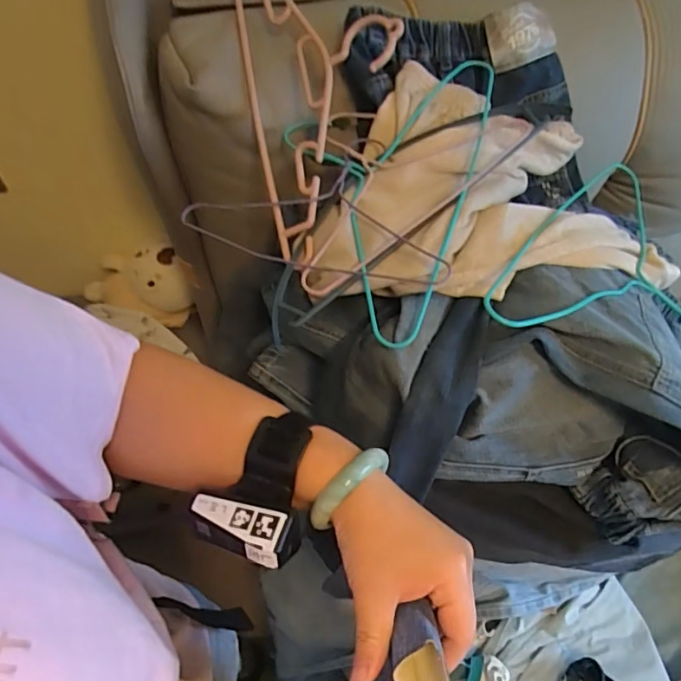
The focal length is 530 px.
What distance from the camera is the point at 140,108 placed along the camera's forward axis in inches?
23.07

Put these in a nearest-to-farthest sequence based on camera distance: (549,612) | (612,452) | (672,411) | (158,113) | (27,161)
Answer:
(672,411) → (612,452) → (158,113) → (549,612) → (27,161)

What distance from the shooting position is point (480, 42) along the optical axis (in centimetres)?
59.7

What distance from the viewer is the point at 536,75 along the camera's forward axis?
598mm

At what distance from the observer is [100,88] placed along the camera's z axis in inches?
28.81

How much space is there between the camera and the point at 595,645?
0.68 m

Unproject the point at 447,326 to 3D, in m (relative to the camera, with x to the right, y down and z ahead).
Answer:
(0.102, -0.012, 0.489)

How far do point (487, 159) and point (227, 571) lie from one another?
1.01 metres

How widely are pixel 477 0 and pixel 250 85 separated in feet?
1.08

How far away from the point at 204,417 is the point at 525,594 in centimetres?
49.7

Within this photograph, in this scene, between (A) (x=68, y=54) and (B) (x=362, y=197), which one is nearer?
(B) (x=362, y=197)

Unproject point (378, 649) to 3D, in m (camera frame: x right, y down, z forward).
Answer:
(0.023, 0.177, 0.296)

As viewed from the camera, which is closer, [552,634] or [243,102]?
[243,102]

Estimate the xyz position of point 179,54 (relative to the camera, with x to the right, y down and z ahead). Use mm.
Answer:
(-159, -291, 581)

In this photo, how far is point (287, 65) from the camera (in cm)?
60.2

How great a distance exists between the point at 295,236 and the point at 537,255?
23.5 centimetres

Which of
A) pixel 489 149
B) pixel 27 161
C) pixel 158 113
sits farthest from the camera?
pixel 27 161

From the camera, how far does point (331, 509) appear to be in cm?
32.8

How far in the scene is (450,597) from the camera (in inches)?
11.60

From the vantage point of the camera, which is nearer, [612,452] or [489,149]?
[612,452]

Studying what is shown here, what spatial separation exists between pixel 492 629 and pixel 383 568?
0.49 metres

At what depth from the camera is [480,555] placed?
0.65m

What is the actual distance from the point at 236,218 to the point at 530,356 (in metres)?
0.40
